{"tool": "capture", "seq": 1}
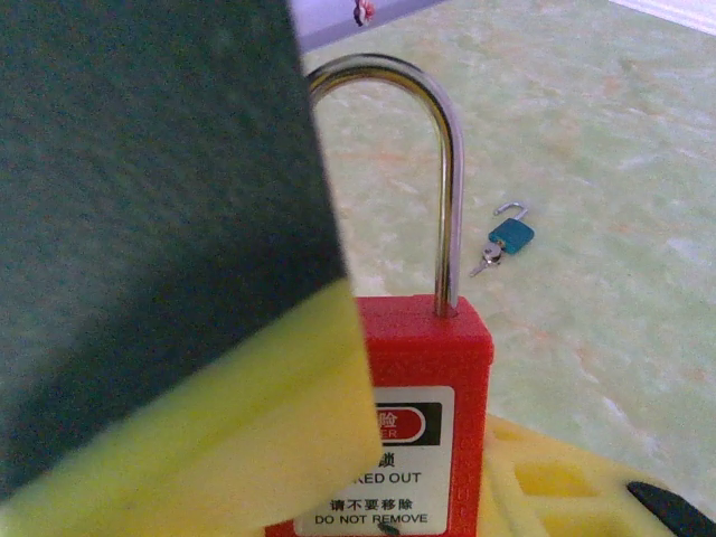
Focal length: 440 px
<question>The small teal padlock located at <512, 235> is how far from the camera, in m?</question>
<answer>The small teal padlock located at <512, 235> sits about 0.332 m away.</answer>
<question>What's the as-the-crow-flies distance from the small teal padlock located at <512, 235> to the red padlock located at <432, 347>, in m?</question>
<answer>0.288 m or so.</answer>
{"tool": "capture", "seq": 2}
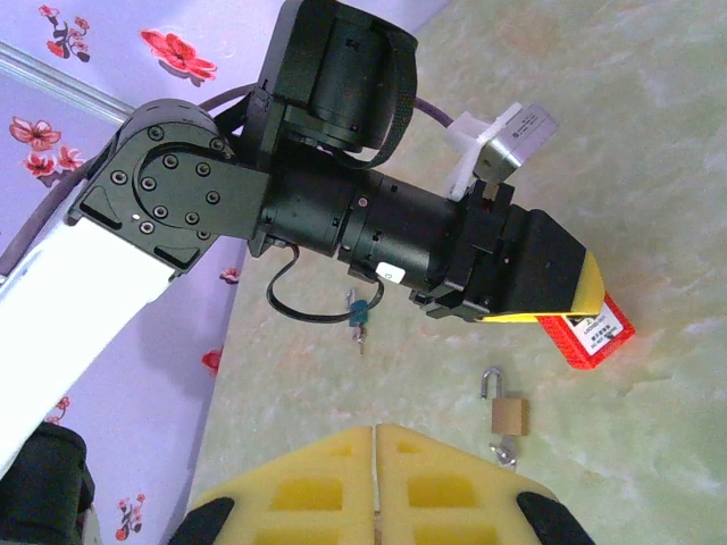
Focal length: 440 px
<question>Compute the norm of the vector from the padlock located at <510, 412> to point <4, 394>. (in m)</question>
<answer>It's about 0.293 m.</answer>
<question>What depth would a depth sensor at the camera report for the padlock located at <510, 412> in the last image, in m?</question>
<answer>I'd estimate 0.304 m.</answer>
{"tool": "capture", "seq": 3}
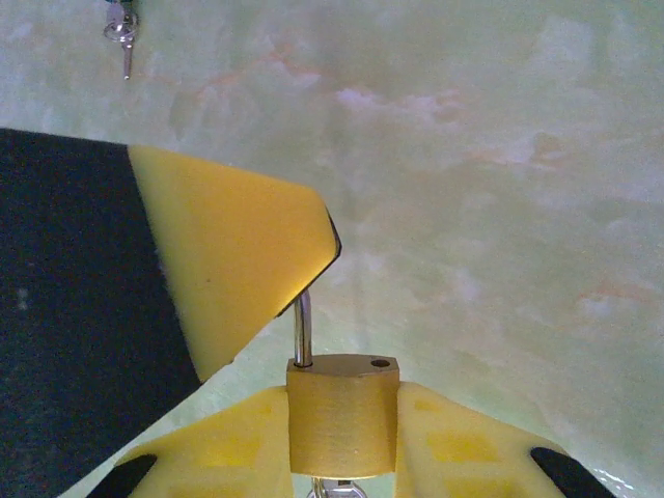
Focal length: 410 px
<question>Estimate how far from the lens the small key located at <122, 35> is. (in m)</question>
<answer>It's 0.182 m away.</answer>
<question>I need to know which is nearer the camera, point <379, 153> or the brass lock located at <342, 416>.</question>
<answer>Should be the brass lock located at <342, 416>.</answer>
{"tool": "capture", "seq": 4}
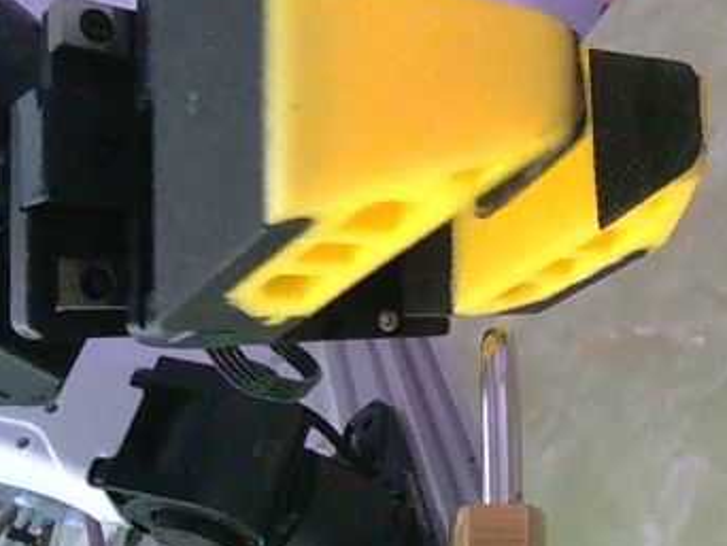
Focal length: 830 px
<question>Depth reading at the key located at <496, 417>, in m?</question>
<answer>That's 0.102 m.</answer>
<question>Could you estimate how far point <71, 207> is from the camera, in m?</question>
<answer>Approximately 0.145 m.</answer>
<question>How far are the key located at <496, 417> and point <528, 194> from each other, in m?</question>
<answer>It's about 0.053 m.</answer>
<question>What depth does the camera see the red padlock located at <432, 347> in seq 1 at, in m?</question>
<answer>The red padlock located at <432, 347> in seq 1 sits about 0.066 m away.</answer>
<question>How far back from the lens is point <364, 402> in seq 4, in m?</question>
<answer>Point <364, 402> in seq 4 sits about 0.567 m away.</answer>
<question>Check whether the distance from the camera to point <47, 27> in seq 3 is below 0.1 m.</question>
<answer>No</answer>
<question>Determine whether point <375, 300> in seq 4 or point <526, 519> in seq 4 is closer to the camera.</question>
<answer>Point <526, 519> in seq 4 is the nearer one.</answer>
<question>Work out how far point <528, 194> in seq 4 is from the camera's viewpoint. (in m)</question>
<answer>Roughly 0.142 m from the viewpoint.</answer>
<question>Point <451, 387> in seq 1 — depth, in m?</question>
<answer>Somewhere near 0.067 m.</answer>
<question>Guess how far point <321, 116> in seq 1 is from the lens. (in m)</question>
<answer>Approximately 0.477 m.</answer>
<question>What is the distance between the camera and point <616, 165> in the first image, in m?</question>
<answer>Depth: 0.382 m.</answer>
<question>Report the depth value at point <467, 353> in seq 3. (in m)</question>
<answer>Roughly 0.116 m.</answer>
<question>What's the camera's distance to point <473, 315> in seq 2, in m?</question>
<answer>Estimated at 0.240 m.</answer>
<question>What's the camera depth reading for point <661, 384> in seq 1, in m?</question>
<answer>It's roughly 0.260 m from the lens.</answer>
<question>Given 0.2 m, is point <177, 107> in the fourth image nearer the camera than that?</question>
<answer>Yes</answer>
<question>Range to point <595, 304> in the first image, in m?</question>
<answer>Looks like 0.298 m.</answer>
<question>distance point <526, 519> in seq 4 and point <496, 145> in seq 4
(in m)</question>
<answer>Just about 0.041 m.</answer>
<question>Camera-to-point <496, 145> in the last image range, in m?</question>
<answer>Point <496, 145> in the last image sits about 0.093 m away.</answer>
